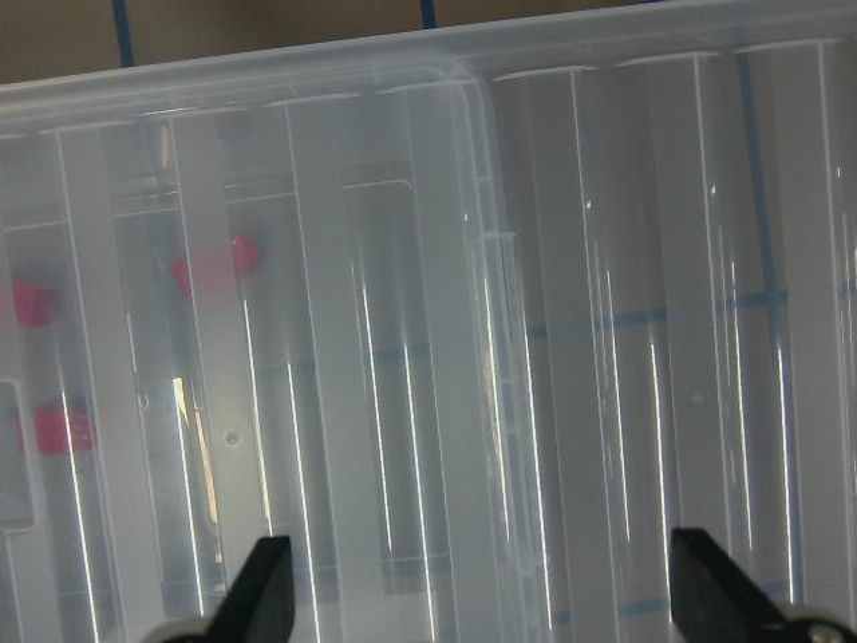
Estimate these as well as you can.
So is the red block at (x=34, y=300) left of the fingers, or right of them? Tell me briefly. Relative to the end effector, the red block at (x=34, y=300) falls on the left.
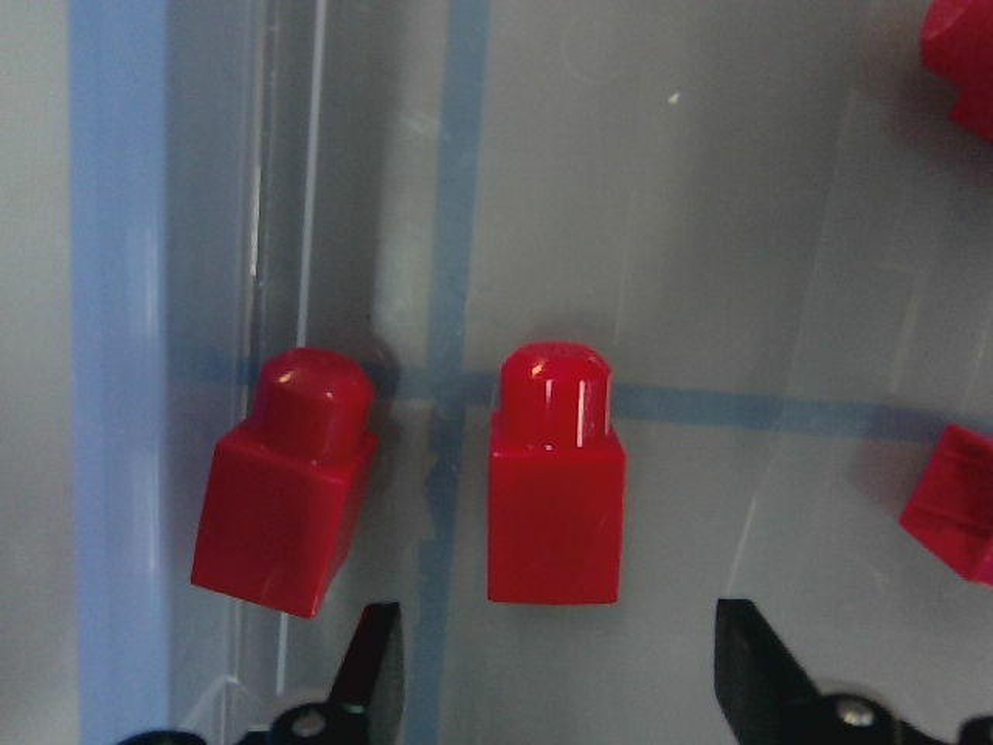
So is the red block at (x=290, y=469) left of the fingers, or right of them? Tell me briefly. Relative to the end effector, the red block at (x=290, y=469) falls on the left.
